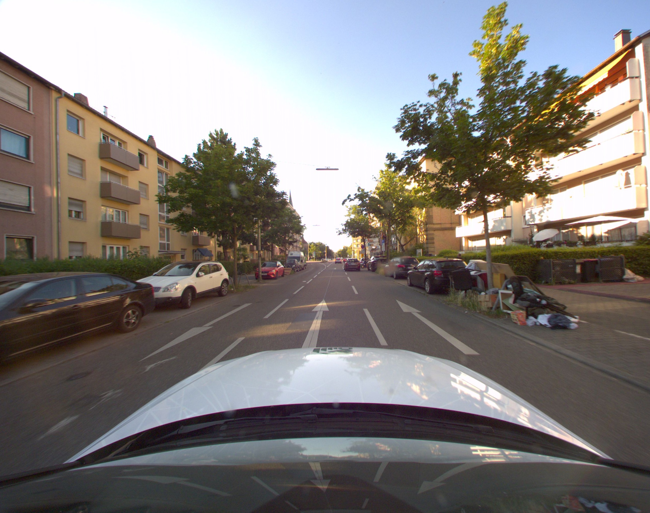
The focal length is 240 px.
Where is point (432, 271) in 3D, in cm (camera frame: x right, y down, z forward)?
(409, 65, 966)

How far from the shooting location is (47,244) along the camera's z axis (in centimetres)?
1417

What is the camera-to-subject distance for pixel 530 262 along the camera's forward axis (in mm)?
11537

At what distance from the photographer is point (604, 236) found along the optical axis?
14720 mm

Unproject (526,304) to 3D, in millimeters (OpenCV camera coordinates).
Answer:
(4495, 1112, 5540)

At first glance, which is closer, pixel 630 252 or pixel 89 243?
pixel 630 252

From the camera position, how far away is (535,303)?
5432mm

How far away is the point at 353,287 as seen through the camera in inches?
481

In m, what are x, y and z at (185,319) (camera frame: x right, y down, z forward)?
(-4.12, 1.81, 6.96)

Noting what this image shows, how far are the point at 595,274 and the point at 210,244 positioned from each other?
115ft

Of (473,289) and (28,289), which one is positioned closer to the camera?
(28,289)

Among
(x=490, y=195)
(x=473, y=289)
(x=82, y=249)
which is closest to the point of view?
(x=490, y=195)

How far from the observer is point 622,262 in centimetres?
1072

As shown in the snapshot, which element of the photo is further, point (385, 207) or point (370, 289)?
point (385, 207)

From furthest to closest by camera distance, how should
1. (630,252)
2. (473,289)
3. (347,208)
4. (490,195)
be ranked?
(347,208)
(630,252)
(473,289)
(490,195)

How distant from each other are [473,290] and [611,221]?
14.4m

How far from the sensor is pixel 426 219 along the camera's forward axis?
115 feet

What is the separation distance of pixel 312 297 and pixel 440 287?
16.3ft

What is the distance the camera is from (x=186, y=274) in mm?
10140

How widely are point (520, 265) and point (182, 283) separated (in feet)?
47.2

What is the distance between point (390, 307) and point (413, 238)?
2945 cm

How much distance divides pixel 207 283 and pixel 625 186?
20938 millimetres

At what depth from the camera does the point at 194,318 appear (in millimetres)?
7025
